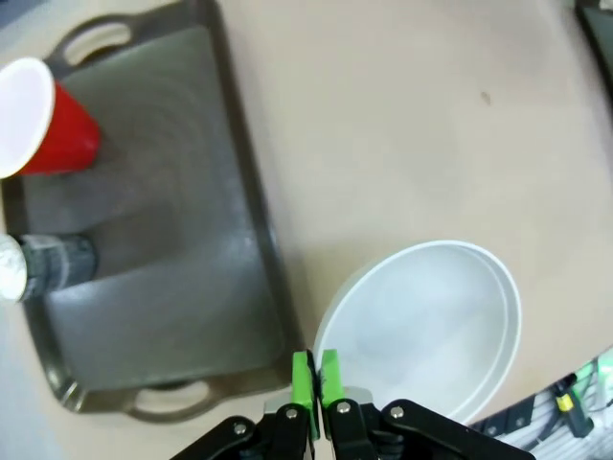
### Find the real distance, not the image one, between point [525, 145] and point [377, 428].
Measured point to point, point [525, 145] and point [377, 428] are 0.409 meters apart.

### distance camera point [280, 257]
The estimated depth of point [280, 257] from the camera is 0.315 meters.

### Point [559, 230] is how far from point [366, 361]?
In the real scene, point [366, 361] and point [559, 230] are separated by 0.380 meters, point to point.

### Give the 3D distance separating point [414, 330] and point [63, 80].
In the real scene, point [414, 330] and point [63, 80] are separated by 0.387 meters, point to point.

